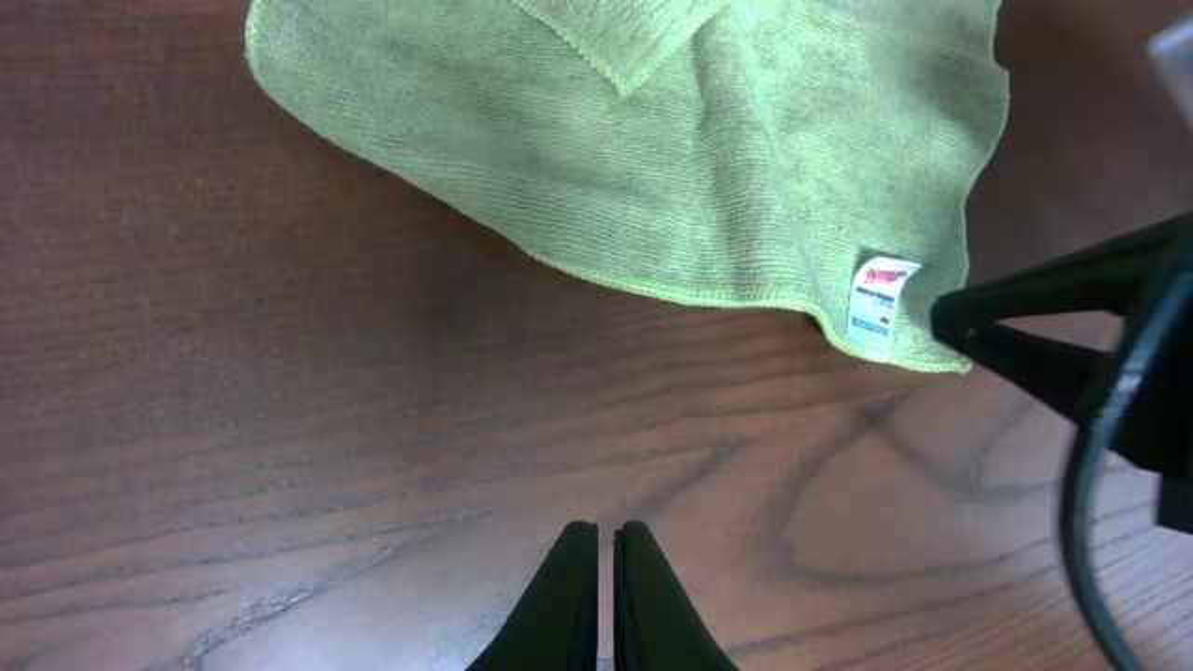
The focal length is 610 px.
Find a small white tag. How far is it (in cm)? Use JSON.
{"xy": [884, 273], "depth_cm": 24.2}
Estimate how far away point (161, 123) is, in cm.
18.5
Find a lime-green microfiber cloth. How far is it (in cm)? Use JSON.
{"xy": [711, 148], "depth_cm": 22.9}
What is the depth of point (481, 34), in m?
0.212
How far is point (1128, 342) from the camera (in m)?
0.165
